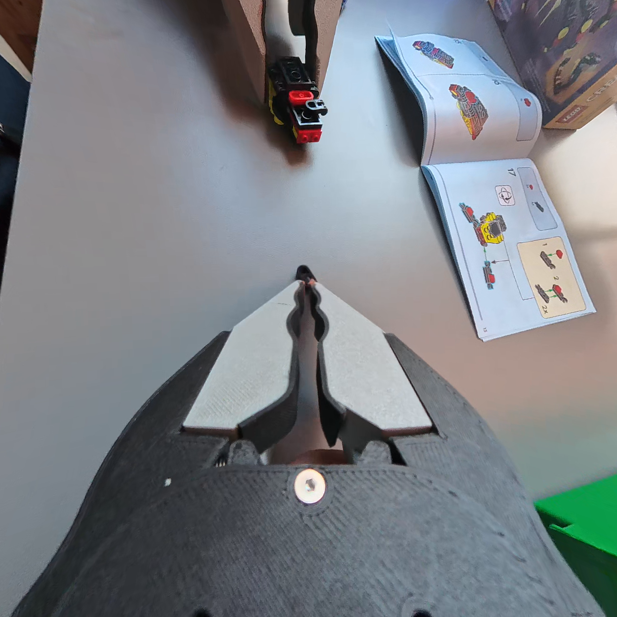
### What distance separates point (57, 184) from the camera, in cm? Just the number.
14.4

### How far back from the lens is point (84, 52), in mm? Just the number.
165

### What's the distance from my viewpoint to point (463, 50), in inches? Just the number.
8.7

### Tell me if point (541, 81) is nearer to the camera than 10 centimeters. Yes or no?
no

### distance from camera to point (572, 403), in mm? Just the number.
171

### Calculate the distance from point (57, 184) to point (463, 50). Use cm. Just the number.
32.1

